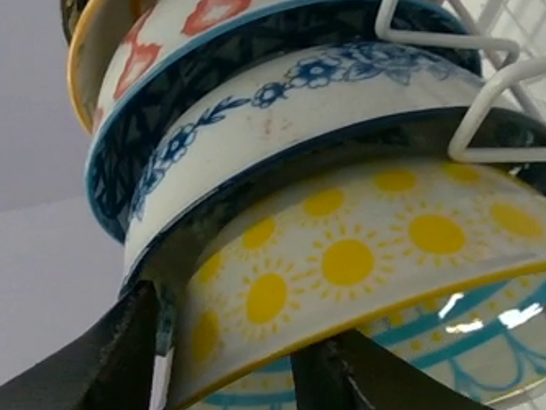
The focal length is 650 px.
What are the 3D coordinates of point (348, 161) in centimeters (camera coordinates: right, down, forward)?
(1.5, -0.9, 13.0)

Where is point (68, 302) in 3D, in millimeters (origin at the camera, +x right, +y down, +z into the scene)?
(-255, 121, 787)

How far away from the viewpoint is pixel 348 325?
0.10m

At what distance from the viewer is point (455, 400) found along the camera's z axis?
8.5cm

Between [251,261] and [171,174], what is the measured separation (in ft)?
0.09

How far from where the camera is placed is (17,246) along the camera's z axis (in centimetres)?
82.1

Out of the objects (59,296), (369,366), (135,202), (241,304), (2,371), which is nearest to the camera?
(369,366)

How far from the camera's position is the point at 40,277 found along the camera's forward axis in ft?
2.63

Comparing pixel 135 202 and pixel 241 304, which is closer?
pixel 241 304

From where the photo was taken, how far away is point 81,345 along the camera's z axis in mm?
106

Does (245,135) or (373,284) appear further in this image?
(245,135)

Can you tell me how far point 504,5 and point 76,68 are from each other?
414 mm

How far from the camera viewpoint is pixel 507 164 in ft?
0.47

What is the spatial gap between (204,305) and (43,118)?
0.67 metres

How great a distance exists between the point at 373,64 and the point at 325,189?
0.03 m

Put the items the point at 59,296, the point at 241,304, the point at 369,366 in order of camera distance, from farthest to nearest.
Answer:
the point at 59,296
the point at 241,304
the point at 369,366

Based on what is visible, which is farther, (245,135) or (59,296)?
(59,296)

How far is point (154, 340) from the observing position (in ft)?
0.45

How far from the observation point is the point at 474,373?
19.3cm

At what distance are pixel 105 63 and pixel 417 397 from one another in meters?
0.14

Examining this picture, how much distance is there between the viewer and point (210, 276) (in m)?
0.13

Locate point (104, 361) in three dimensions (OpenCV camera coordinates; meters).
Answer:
(-0.026, 0.024, 0.097)
